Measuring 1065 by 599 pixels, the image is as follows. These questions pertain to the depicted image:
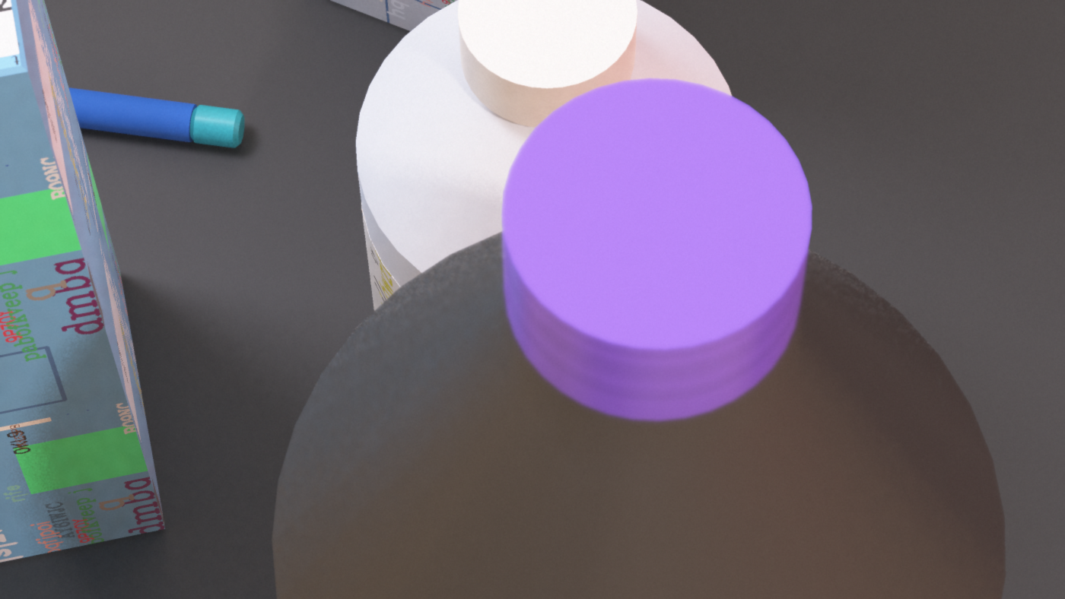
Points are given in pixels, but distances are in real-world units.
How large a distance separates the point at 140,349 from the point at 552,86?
16.8cm

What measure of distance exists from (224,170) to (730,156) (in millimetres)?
369

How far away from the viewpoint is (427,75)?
0.526 metres

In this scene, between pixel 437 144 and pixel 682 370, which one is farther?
pixel 437 144

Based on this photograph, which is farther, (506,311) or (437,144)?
(437,144)

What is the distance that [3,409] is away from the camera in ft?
1.804

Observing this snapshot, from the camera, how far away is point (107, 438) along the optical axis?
0.570 metres

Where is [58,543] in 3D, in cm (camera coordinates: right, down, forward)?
(-9.6, 4.9, 60.6)

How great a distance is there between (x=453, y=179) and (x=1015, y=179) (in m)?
0.175

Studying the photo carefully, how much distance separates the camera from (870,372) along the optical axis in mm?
330

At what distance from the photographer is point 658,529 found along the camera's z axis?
1.017 feet

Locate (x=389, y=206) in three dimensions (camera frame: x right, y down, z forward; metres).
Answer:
(-0.025, -0.016, 0.530)

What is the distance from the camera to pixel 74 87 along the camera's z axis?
2.170 feet

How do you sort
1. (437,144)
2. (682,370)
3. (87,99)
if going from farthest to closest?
(87,99) > (437,144) > (682,370)

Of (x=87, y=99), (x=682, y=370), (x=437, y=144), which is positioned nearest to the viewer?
(x=682, y=370)

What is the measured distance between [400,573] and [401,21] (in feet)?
1.134

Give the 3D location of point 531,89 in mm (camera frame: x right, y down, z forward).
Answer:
(0, -35, 495)

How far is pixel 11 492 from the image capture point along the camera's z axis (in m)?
0.581

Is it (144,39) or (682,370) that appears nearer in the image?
(682,370)

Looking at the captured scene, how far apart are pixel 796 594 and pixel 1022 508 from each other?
30.1 centimetres

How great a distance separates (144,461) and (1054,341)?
193 millimetres

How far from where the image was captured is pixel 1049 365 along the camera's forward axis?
628 mm

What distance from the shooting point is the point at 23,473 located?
57.5cm
